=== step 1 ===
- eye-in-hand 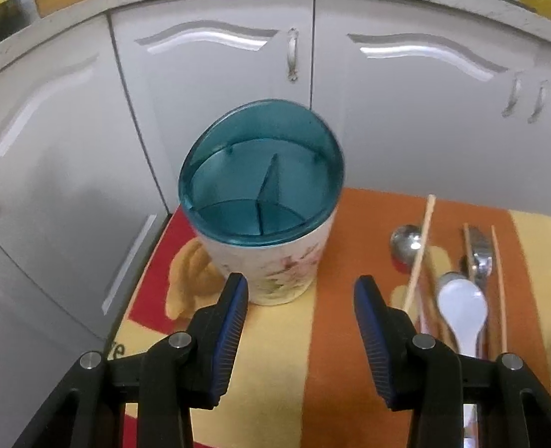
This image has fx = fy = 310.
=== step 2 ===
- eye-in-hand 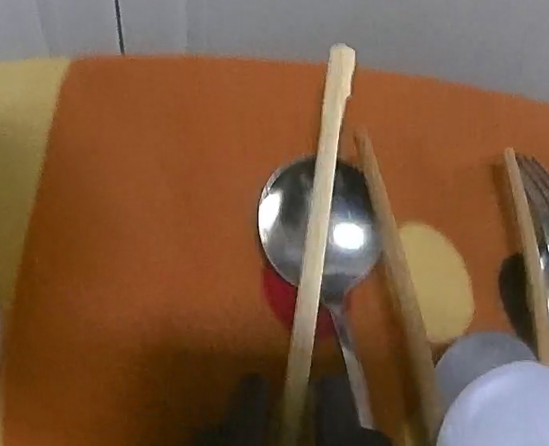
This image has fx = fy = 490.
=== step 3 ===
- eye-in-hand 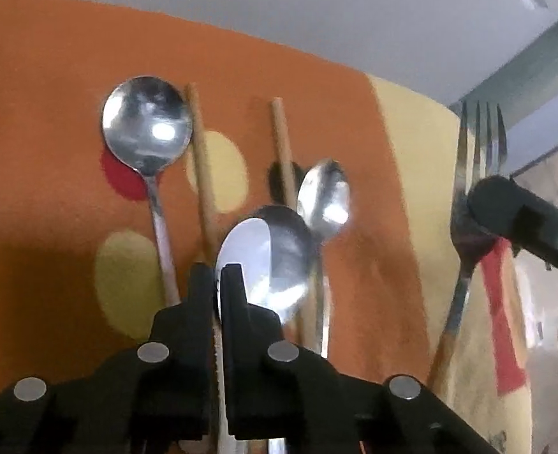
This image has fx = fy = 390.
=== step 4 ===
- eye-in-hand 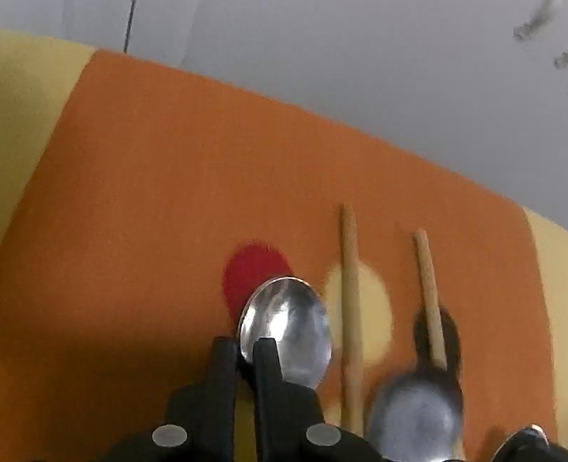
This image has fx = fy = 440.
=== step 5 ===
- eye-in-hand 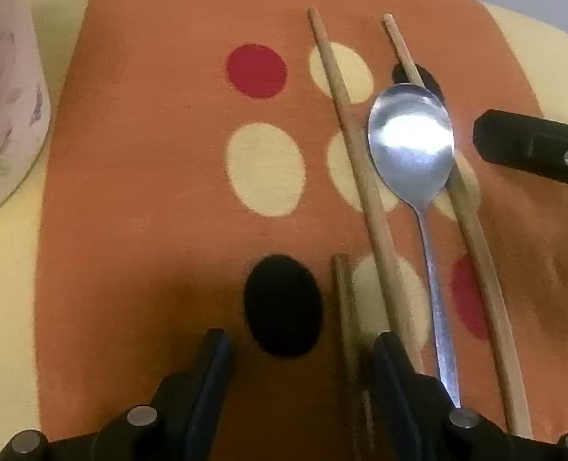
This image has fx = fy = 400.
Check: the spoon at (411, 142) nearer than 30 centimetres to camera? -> Yes.
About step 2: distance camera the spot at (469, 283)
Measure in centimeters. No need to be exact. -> It's 15 centimetres away.
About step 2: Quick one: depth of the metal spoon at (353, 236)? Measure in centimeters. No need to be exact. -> Estimated at 14 centimetres.
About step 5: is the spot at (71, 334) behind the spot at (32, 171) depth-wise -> No.
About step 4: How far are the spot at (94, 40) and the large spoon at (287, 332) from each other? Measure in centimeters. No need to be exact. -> Around 50 centimetres.
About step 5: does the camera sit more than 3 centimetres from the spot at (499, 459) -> Yes.
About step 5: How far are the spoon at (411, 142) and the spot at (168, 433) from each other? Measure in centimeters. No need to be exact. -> Just about 14 centimetres.
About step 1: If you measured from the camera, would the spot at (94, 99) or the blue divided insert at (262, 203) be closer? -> The blue divided insert at (262, 203) sits closer.
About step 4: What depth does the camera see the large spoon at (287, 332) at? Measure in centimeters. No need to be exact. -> I'd say 13 centimetres.
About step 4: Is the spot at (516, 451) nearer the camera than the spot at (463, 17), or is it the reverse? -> The nearer one is the spot at (516, 451).
